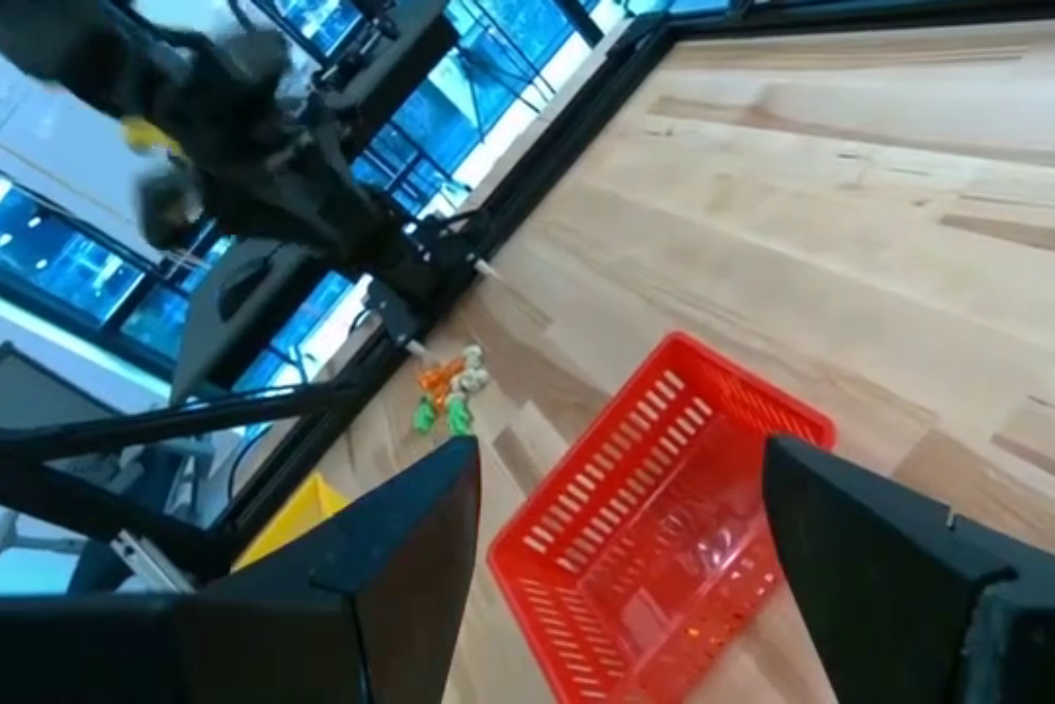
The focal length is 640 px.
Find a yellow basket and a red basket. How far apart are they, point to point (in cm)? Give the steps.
Yellow basket: pixel (317, 501), depth ≈ 50.6 cm
Red basket: pixel (633, 566), depth ≈ 32.7 cm
Offset in the image plane ≈ 23.6 cm
Depth offset = 50.6 − 32.7 = 17.9 cm
Straight-line distance = √(offset in the image plane² + depth offset²) = √(23.6² + 17.9²) = 29.6 cm
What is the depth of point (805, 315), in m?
0.35
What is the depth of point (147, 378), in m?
3.12
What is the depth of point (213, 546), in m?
0.65
